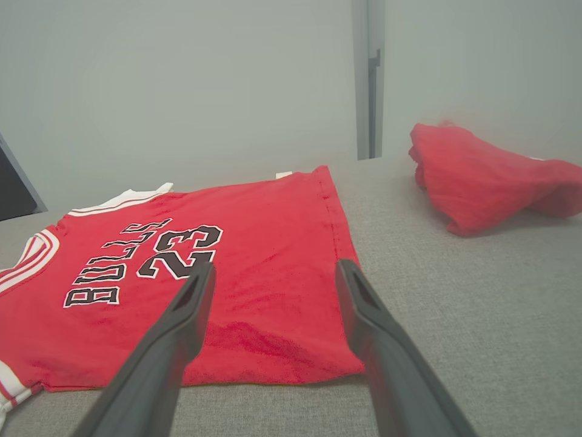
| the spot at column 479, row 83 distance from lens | 74.0 centimetres |
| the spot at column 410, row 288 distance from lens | 24.2 centimetres |
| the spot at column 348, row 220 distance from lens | 33.6 centimetres |
